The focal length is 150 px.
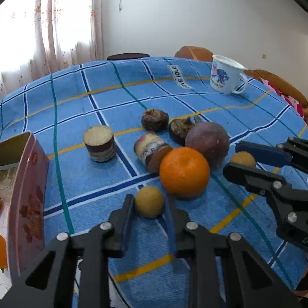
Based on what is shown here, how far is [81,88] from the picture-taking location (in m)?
0.266

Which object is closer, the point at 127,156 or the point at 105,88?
the point at 127,156

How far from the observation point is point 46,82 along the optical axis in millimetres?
237

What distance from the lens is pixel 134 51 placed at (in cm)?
191.3

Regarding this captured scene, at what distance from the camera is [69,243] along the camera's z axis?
5.6cm

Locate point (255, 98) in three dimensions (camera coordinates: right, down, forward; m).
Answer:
(0.297, -0.167, 0.324)

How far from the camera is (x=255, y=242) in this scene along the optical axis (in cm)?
9.5

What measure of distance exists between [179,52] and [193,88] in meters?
1.499

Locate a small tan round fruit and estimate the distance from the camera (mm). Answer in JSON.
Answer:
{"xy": [149, 201], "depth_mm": 107}

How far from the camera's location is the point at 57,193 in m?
0.122

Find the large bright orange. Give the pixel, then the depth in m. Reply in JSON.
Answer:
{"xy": [184, 172], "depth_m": 0.113}

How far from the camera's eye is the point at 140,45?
1853 mm

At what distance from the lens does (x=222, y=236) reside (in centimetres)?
6.8

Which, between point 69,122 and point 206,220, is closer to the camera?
point 206,220

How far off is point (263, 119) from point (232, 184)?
253 millimetres

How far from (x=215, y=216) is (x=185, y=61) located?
1.385 feet

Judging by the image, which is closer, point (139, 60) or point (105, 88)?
point (105, 88)

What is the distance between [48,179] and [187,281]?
6.84 inches

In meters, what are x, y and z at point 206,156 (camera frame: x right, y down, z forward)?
(0.052, 0.002, 0.138)
